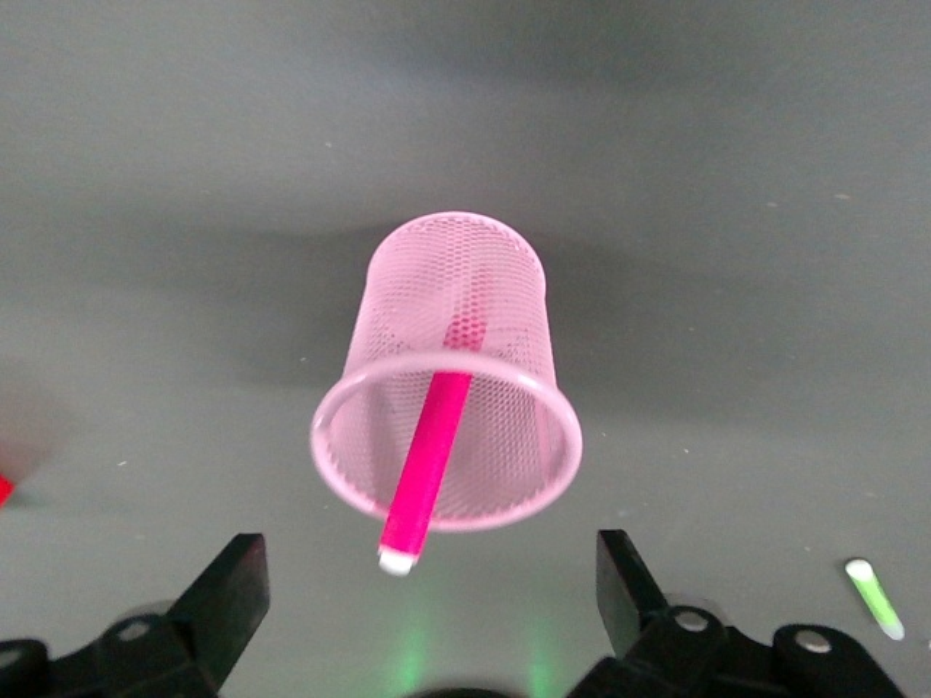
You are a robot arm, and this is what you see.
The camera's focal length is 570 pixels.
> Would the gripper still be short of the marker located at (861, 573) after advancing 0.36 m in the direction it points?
No.
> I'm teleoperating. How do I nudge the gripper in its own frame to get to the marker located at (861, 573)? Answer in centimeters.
Right by 29.7 cm, down by 11.9 cm, forward by 23.6 cm.
